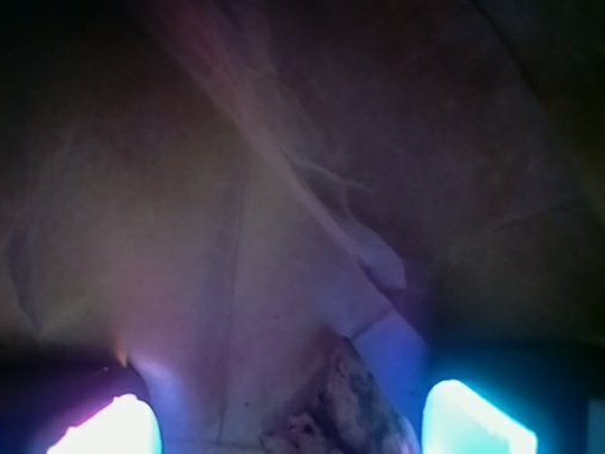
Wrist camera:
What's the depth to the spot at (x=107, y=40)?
about 6.9 centimeters
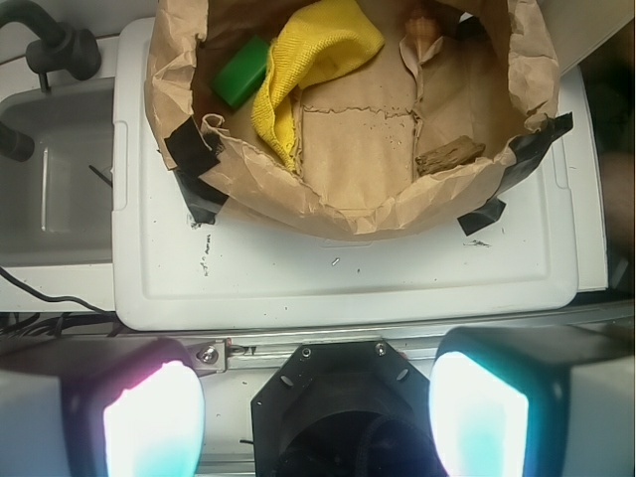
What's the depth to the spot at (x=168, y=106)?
about 17.3 centimeters
